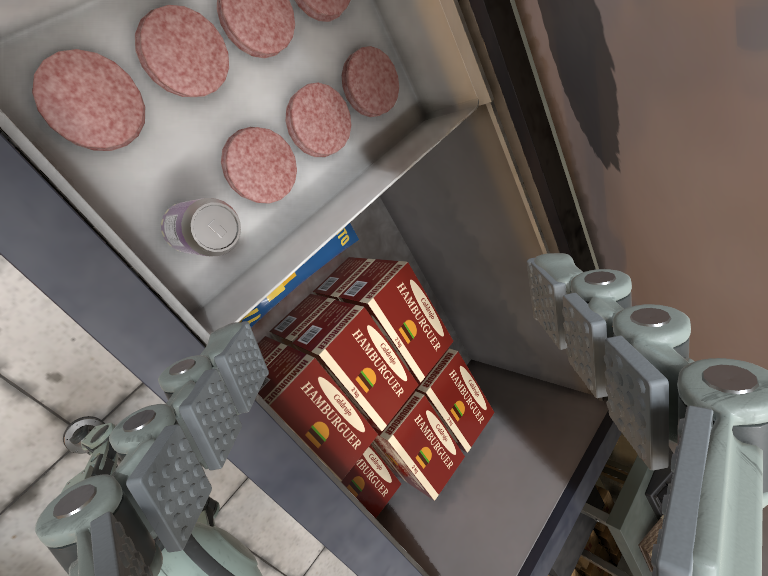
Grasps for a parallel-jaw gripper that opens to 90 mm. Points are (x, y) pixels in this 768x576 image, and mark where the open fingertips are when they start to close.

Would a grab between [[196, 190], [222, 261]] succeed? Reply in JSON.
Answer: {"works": true}

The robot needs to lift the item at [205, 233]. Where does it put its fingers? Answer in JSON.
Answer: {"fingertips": [[202, 189], [208, 264]]}

